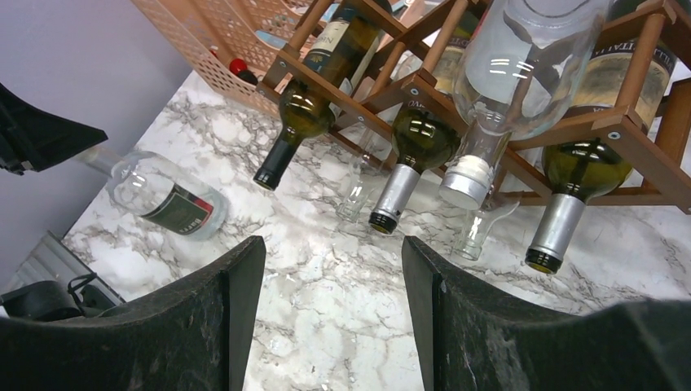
Which side of the olive-green bottle at [346, 44], left or right from the camera's view, is nearer to the cap at [540, 261] for a hand to reach in?
Options: right | left
Answer: right
To bring the olive-green bottle at [346, 44] into the middle of the view after focusing on the cap at [540, 261], should I tell the operator to pan left or right?
Options: right | left
Answer: left
